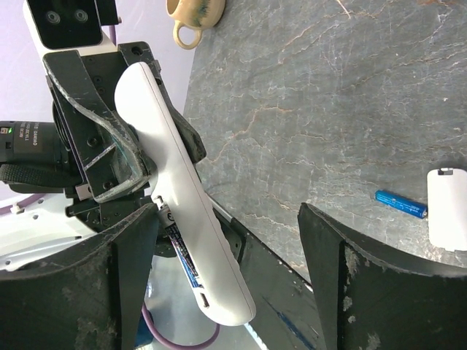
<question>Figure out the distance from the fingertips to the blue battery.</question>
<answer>6.8 inches from the fingertips.</answer>
